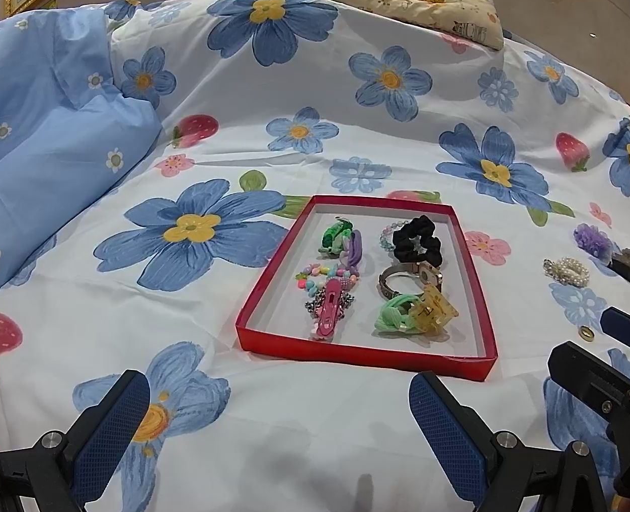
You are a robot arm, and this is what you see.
Query: Is it more than 0.2 m from the camera to the black scrunchie @ (417, 241)? Yes or no?
Result: yes
Query: Check which of the red tray @ (274, 344) and the pink clip @ (329, 309) is farther from the camera.
Result: the pink clip
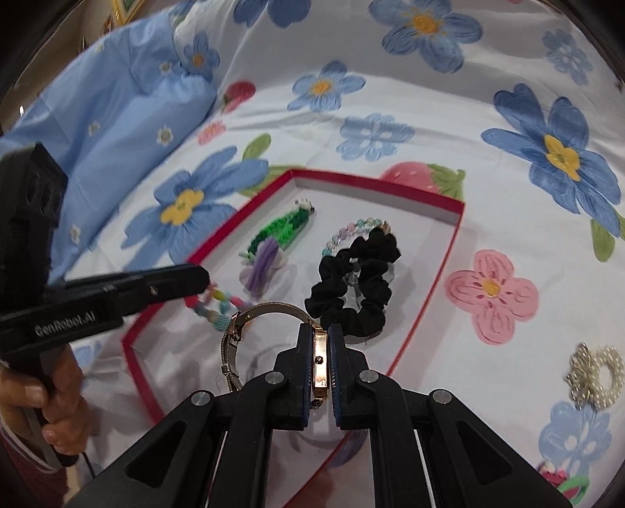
Query: Is it more than 0.08 m from the camera to the red-rimmed white tray @ (405, 287)? Yes or no?
Result: yes
Query: Check which of pixel (489, 348) and pixel (271, 117) is farther from the camera.
Result: pixel (271, 117)
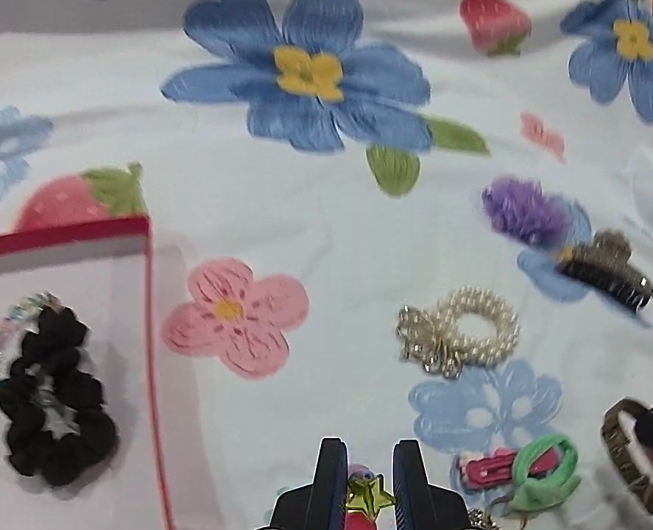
Query: Is it more than 0.3 m from the camera to pixel (541, 81)? Yes or no?
Result: yes
Query: Check which of pixel (415, 466) and pixel (272, 139) is farther from the camera.
Result: pixel (272, 139)
